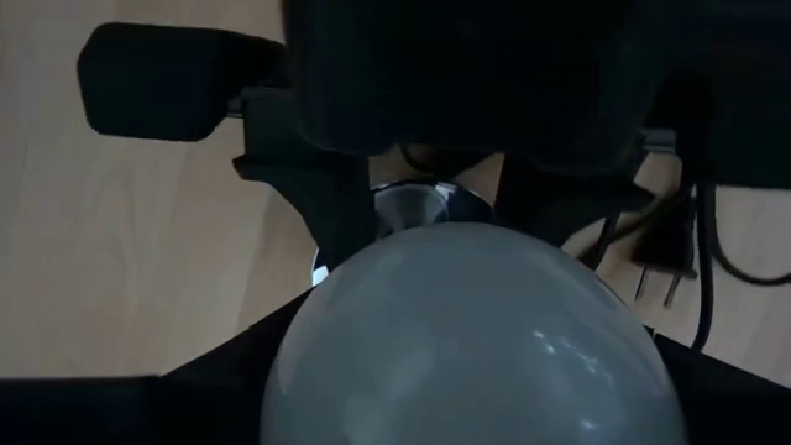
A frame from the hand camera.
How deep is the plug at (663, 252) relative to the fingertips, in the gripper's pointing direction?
Around 0.081 meters forward.
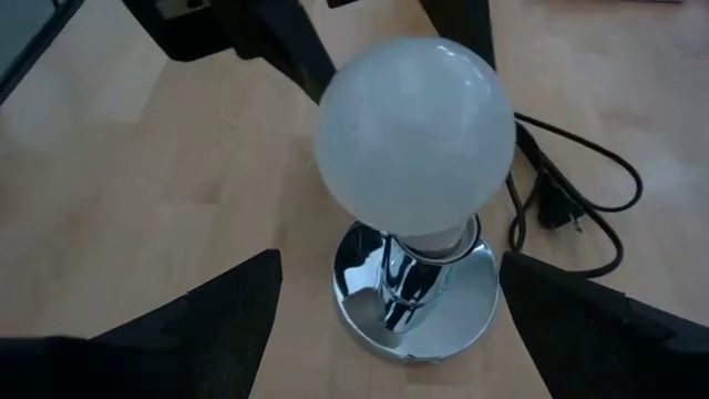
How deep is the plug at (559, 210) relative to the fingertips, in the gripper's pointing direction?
Around 0.128 meters forward.
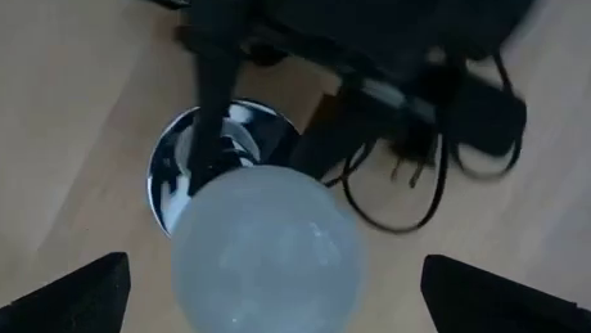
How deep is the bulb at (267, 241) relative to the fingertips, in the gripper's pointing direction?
Around 0.026 meters forward.
